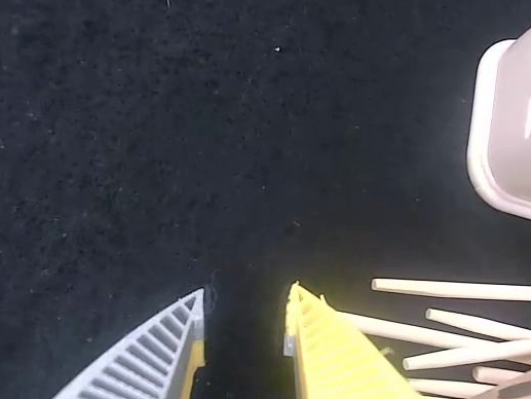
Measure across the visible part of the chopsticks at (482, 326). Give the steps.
Real span ≈ 3.9 cm
Edges: (426, 312), (529, 338)
Span in pixels = √((529 − 426)² + (338 − 312)²) = 106 px
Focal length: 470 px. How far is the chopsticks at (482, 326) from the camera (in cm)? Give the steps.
Depth = focal length × real span ÷ span in pixels = 470 × 3.9 ÷ 106 = 17.3 cm
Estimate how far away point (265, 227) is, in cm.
15.8
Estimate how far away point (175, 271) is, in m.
0.150
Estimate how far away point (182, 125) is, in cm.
15.7
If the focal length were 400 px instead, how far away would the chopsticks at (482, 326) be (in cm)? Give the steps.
Depth = focal length × real span ÷ span in pixels = 400 × 3.9 ÷ 106 = 14.7 cm
